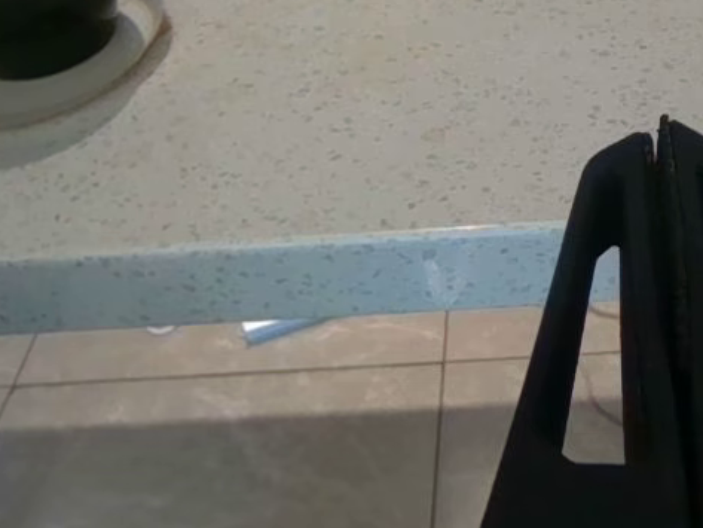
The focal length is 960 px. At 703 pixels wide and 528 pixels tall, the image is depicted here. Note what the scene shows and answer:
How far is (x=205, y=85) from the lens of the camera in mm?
367

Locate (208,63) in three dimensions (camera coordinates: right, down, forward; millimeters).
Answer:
(-50, -75, 375)

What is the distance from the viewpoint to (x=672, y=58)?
325 mm

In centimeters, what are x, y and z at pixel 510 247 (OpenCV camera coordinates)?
(4.7, -0.5, 28.1)

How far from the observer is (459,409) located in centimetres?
123.4

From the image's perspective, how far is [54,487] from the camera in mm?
1317

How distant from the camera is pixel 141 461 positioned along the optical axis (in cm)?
130.9

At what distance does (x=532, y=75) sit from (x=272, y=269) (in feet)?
0.37

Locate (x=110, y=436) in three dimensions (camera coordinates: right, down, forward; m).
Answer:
(-0.291, 0.215, 1.344)

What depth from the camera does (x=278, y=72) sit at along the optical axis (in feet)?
1.19

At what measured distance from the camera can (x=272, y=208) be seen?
311 millimetres

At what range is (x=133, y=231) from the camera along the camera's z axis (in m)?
0.32

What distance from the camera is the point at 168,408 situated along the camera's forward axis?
134.7 centimetres
